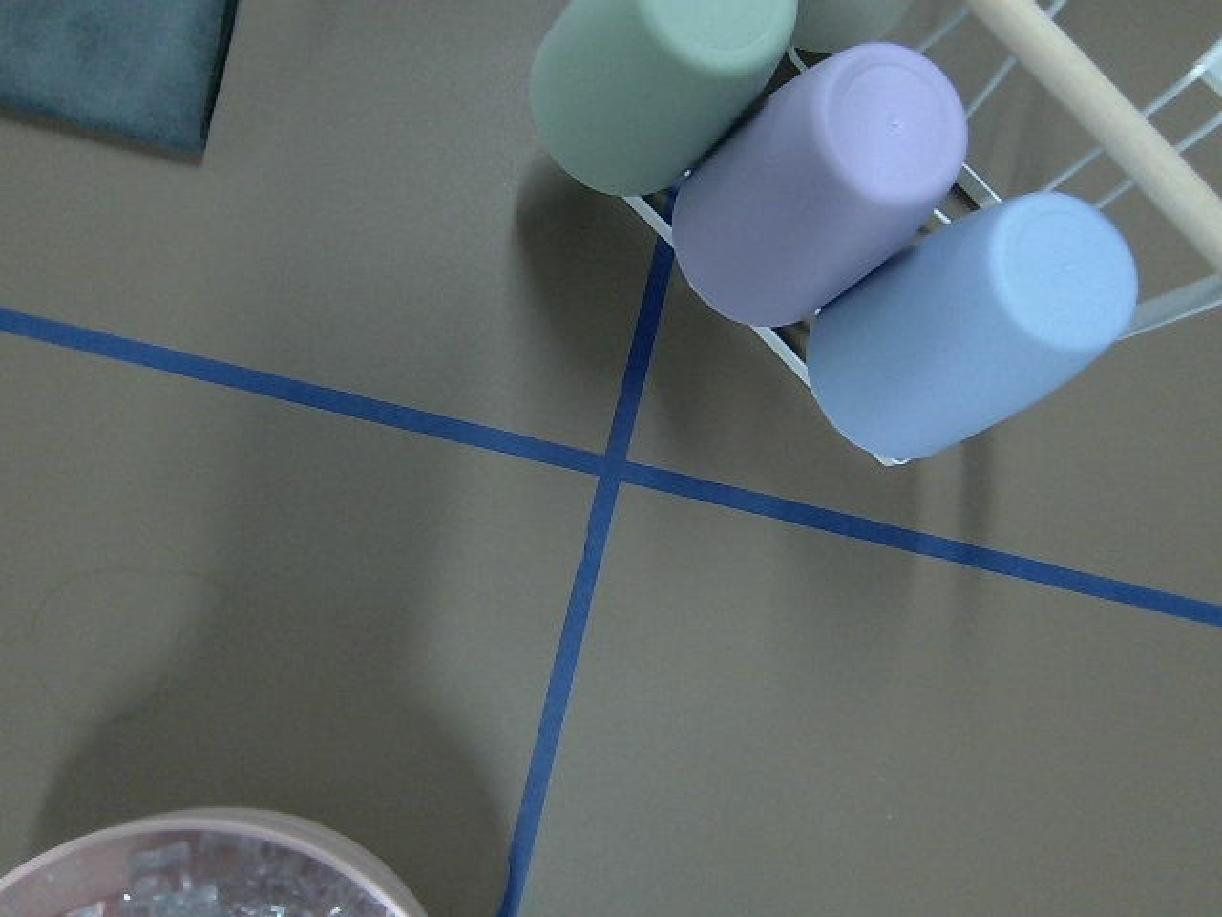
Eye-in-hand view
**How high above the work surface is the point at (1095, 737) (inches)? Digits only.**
0.0

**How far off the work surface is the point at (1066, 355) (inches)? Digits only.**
6.0

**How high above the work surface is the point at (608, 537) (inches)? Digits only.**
0.0

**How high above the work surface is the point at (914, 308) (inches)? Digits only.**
4.9

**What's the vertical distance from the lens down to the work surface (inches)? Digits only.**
16.0

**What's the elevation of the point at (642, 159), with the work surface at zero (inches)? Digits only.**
3.6

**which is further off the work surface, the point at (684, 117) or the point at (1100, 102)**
point at (1100, 102)

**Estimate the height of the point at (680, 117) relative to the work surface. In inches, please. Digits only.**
4.9

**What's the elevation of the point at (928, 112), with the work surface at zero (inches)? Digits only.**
6.1

